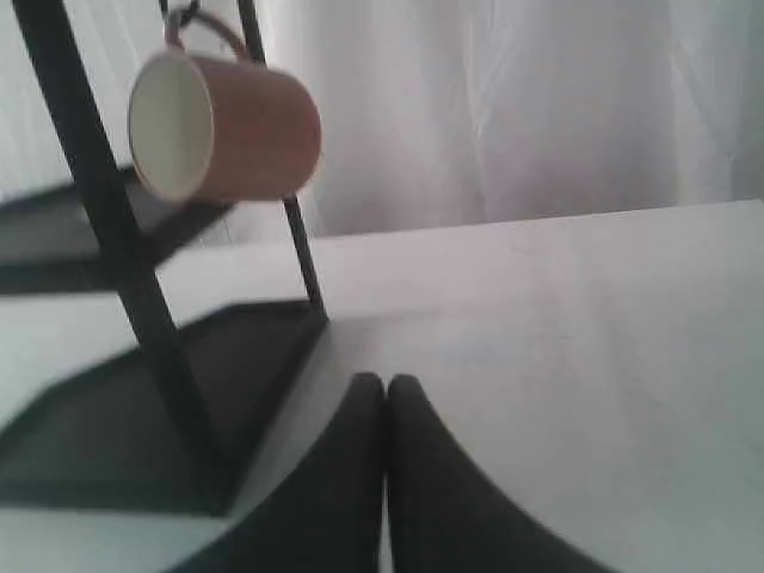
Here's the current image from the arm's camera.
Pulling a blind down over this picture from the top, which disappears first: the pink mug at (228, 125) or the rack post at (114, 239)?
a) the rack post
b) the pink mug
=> b) the pink mug
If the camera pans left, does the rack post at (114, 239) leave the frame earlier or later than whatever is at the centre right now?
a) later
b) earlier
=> a) later
